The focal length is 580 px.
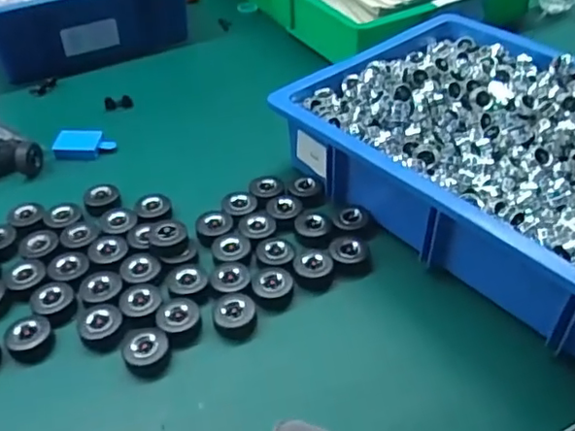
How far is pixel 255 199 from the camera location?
60.2 cm

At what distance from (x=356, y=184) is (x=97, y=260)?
260mm

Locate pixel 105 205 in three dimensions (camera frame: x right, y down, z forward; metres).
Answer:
(-0.192, -0.011, 0.607)

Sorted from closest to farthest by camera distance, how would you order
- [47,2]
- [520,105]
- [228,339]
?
1. [228,339]
2. [520,105]
3. [47,2]

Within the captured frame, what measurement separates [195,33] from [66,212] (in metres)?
0.435

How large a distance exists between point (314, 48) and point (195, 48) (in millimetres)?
183

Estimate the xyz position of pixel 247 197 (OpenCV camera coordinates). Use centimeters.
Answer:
(-4.2, -1.9, 60.1)

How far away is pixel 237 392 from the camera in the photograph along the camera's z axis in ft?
1.542

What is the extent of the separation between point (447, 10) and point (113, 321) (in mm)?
591

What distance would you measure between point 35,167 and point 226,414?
37.6 cm

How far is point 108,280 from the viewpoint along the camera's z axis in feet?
1.709

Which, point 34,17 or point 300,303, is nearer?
point 300,303

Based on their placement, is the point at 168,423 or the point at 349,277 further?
the point at 349,277

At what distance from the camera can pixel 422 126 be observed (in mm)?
611

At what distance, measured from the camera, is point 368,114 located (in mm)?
591

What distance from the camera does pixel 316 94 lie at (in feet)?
2.038

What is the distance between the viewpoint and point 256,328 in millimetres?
504

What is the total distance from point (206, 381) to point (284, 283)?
0.111m

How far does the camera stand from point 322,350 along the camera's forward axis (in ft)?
1.665

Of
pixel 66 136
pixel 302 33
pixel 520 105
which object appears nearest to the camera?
pixel 520 105

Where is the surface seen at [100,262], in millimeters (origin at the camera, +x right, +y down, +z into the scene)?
(-175, 44, 539)

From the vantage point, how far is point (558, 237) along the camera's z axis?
47.3 centimetres

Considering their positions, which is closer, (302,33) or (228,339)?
(228,339)
